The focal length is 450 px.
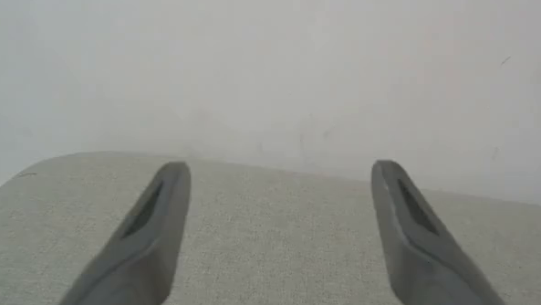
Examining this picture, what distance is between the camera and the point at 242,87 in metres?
0.60

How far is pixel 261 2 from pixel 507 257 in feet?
1.26

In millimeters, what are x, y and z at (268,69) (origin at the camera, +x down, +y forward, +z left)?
(-108, 585, 3)

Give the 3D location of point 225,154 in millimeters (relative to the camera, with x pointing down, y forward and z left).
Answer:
(3, 655, 64)

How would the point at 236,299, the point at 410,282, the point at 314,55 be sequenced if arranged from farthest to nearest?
1. the point at 314,55
2. the point at 236,299
3. the point at 410,282

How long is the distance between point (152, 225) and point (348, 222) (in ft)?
1.08

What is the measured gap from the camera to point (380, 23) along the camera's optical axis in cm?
53.5

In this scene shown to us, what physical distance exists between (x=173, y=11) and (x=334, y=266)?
0.38 metres

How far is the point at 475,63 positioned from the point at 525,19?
76 mm

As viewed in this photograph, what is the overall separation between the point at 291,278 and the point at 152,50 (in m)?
0.38

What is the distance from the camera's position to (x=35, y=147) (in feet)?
2.28

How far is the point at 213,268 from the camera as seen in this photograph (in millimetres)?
341

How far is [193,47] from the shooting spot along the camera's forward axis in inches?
22.93

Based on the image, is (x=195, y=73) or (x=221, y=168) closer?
(x=221, y=168)

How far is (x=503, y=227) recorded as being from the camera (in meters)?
0.41

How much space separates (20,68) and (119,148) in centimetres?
17.2

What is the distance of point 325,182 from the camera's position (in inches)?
18.57

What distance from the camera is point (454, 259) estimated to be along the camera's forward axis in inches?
3.05

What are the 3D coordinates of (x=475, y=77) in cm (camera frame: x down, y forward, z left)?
(-9.5, 55.4, -26.1)

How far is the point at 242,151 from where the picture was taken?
25.57 inches

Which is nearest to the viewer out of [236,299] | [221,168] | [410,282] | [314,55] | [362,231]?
[410,282]

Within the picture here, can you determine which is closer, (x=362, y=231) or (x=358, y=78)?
(x=362, y=231)

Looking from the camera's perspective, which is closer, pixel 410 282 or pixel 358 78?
pixel 410 282
